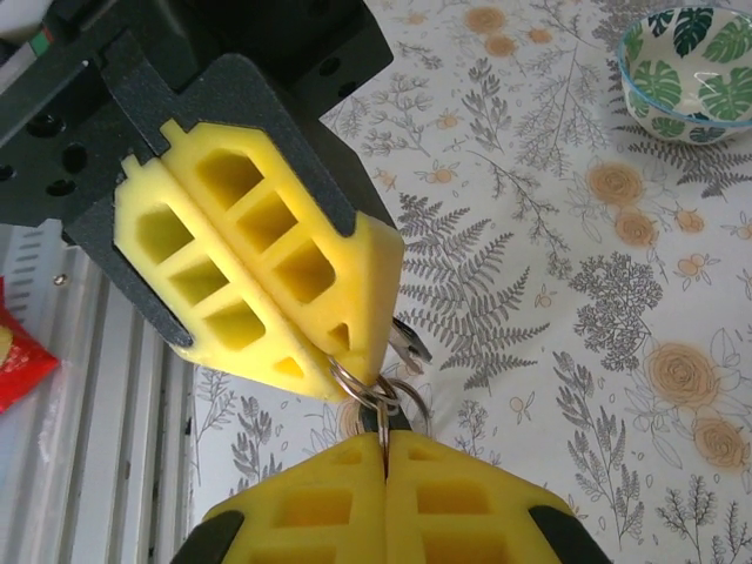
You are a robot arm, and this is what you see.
fingertips—the patterned bowl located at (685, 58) distance, in inches? Leave out the unit. 16.8
